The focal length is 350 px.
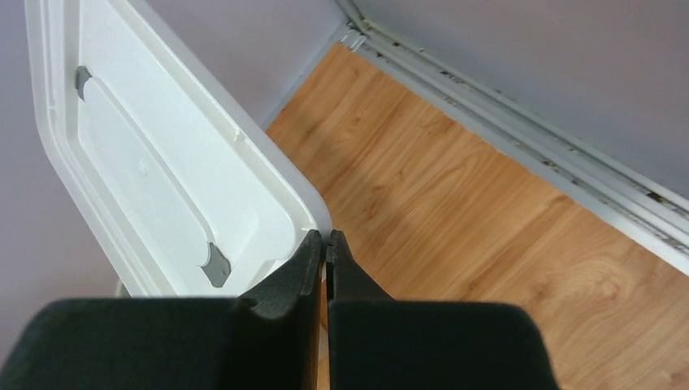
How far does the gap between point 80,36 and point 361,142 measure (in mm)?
368

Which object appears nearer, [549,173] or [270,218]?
[270,218]

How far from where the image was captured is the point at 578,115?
1.247 ft

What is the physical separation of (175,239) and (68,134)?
0.153 metres

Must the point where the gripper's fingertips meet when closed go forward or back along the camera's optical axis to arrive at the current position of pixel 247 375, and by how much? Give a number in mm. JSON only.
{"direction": "back", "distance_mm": 109}

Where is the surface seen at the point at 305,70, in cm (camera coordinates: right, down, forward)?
(-6.8, -23.0, 65.5)

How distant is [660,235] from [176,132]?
1.510 ft

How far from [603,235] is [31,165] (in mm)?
731

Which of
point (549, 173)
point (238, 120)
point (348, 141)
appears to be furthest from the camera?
point (348, 141)

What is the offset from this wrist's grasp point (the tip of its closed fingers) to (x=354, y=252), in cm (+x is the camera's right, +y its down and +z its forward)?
(2.5, 6.5, 35.3)

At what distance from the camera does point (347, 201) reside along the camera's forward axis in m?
0.530

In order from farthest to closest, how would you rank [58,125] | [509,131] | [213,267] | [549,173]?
[509,131] → [549,173] → [58,125] → [213,267]

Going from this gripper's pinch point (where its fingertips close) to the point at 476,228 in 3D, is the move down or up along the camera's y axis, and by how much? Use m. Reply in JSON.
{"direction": "down", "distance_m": 0.024}

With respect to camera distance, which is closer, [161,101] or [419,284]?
[161,101]

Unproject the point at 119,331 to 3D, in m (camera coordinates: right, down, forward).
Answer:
(-0.020, 0.013, 0.032)

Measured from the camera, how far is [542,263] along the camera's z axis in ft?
1.255

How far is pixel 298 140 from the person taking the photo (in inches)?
24.16

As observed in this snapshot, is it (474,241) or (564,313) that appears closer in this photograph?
(564,313)

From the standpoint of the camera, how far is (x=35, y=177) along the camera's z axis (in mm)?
505

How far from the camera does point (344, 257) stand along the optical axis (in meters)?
0.108

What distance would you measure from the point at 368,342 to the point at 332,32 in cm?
68.6

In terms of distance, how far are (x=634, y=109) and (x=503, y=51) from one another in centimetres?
13.8

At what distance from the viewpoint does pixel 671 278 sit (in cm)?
32.7

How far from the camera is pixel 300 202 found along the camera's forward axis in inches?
6.09

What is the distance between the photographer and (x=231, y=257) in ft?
0.715

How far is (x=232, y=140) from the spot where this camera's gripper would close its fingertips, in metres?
0.073

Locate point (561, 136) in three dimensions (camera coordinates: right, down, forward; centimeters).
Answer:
(27.4, -7.0, 43.3)
